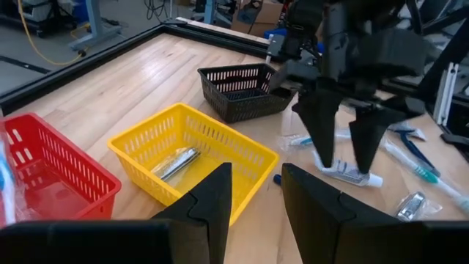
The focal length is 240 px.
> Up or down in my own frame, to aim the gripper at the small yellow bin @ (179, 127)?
Down.
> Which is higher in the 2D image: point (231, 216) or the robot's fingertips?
The robot's fingertips.
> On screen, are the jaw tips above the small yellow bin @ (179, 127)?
No.
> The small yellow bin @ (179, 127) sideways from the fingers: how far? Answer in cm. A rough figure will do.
Left by 9 centimeters.
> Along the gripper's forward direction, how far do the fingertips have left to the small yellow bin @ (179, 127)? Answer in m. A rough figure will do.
0.21 meters.
